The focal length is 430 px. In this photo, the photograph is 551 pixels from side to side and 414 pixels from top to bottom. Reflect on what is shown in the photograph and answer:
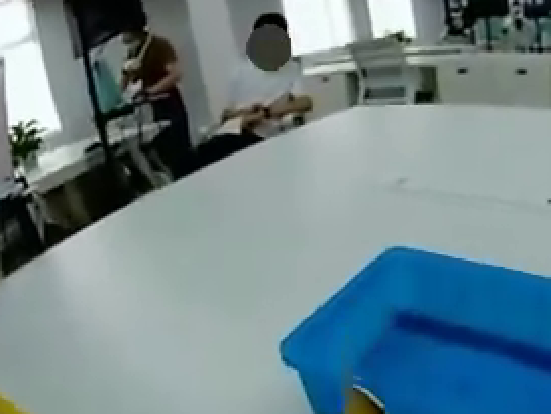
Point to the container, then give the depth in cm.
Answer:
(465,366), 22.6 cm

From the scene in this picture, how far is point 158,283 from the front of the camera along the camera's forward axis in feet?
1.458

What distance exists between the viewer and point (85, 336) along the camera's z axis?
1.243ft

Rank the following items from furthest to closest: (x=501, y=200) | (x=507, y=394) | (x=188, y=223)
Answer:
(x=188, y=223)
(x=501, y=200)
(x=507, y=394)

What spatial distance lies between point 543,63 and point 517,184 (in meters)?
2.076

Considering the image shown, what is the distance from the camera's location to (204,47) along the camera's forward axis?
3.982 meters

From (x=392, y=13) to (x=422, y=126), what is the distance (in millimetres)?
5516

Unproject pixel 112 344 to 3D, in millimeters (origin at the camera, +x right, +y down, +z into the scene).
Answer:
(-152, 117, 354)

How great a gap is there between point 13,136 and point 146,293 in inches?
116.81

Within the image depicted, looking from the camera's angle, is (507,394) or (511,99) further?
(511,99)

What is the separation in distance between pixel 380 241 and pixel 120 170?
2000 millimetres

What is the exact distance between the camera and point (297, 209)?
1.780 feet

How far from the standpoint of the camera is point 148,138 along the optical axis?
2230 mm

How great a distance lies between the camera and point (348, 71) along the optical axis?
118.50 inches

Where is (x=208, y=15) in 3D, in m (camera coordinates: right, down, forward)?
(-0.694, -1.822, 3.759)

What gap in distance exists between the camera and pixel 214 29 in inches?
149.00

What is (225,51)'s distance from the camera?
12.500 ft

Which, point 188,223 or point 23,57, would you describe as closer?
point 188,223
